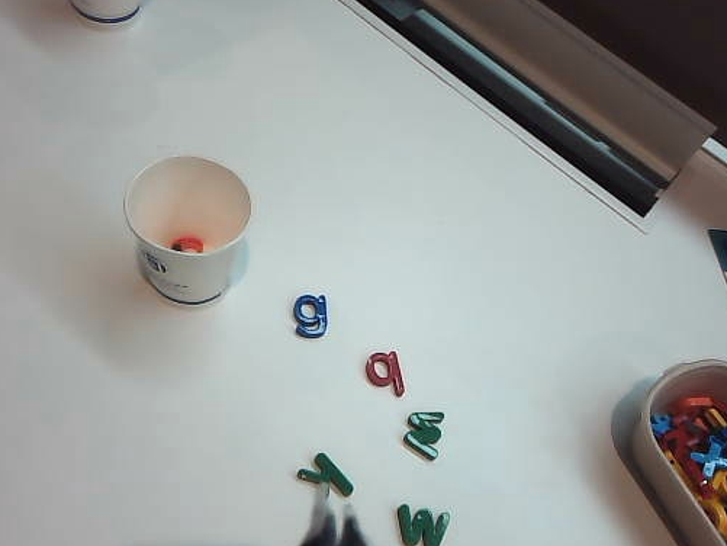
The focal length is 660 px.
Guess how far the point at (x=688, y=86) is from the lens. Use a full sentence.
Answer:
The point at (x=688, y=86) has a depth from the camera of 61.9 centimetres.
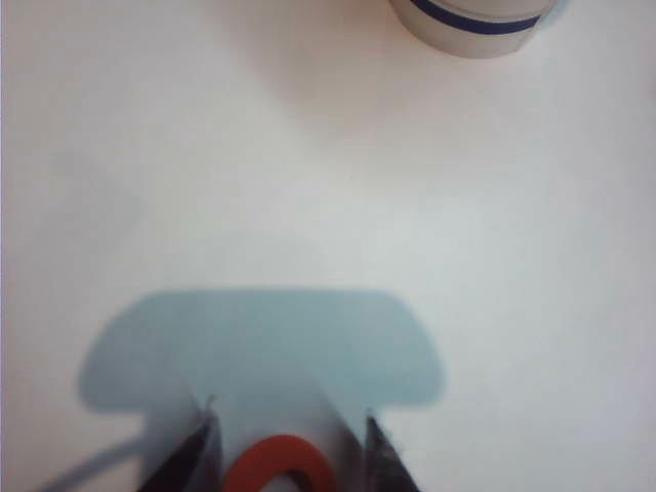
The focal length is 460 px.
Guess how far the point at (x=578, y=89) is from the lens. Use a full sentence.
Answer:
The point at (x=578, y=89) has a depth from the camera of 14.3 centimetres.
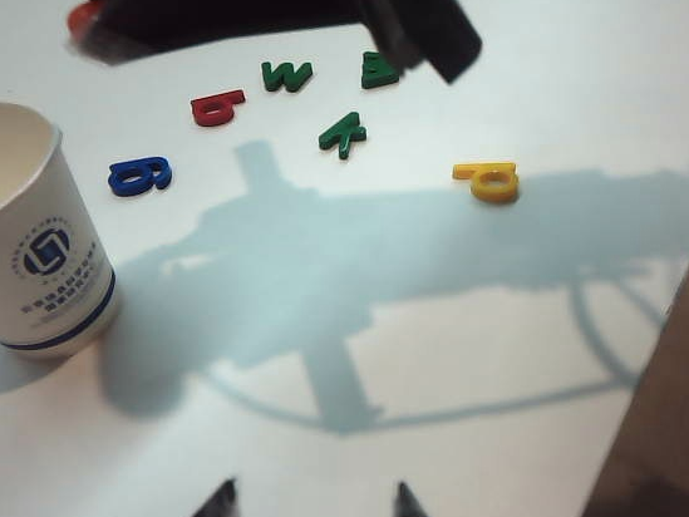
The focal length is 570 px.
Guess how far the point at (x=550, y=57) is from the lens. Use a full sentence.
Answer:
The point at (x=550, y=57) has a depth from the camera of 35.7 centimetres.
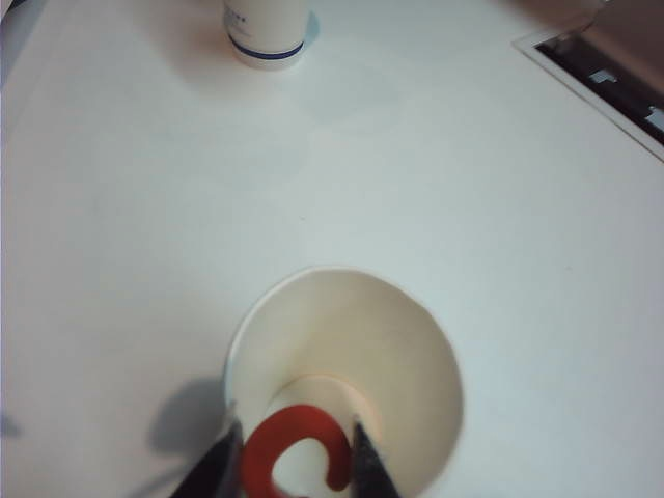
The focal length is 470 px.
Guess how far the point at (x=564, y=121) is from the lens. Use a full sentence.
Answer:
The point at (x=564, y=121) has a depth from the camera of 35.8 centimetres.
